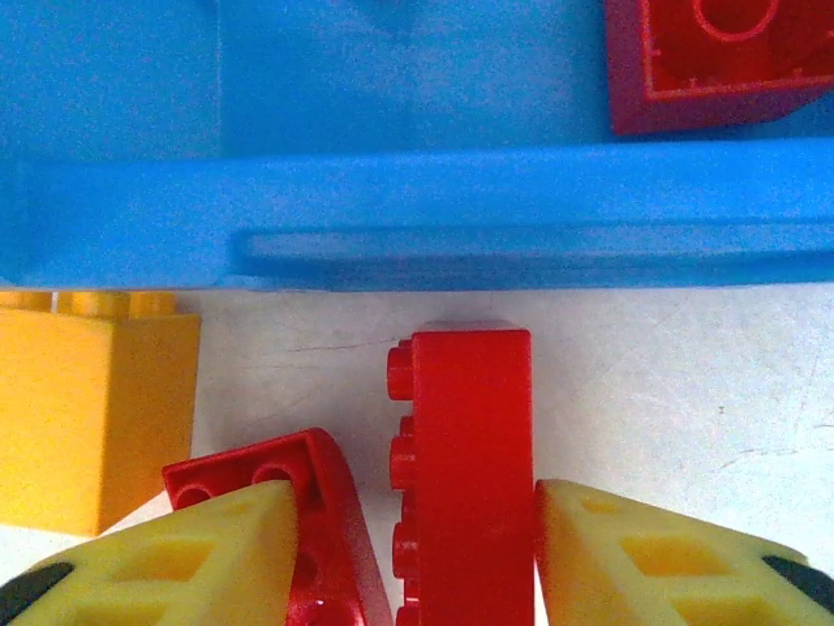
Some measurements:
1. If the red lego near 461,455 were pushed toward the left edge of the photo, would it get horizontally farther from the yellow brick near 97,387?
No.
2. In a per-half count of items, which half's total, right or left, does the yellow brick near 97,387 not add to?
Right.
